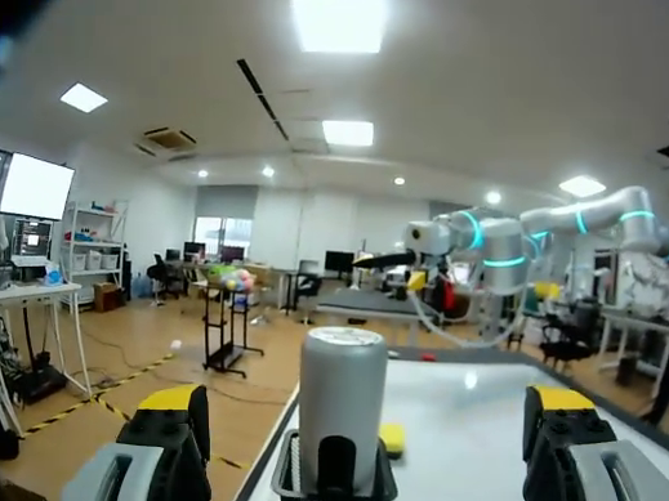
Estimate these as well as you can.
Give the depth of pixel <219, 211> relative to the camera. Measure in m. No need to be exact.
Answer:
5.5m
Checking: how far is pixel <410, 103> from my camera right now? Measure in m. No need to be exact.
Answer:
2.4m
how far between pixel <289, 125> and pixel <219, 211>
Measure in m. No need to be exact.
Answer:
3.1m
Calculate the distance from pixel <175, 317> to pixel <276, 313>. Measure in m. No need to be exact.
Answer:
1.9m
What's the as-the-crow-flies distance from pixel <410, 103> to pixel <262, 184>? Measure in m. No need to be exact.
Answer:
3.8m
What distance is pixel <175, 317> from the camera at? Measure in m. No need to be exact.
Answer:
3.5m
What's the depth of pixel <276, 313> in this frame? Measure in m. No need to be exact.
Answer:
4.8m
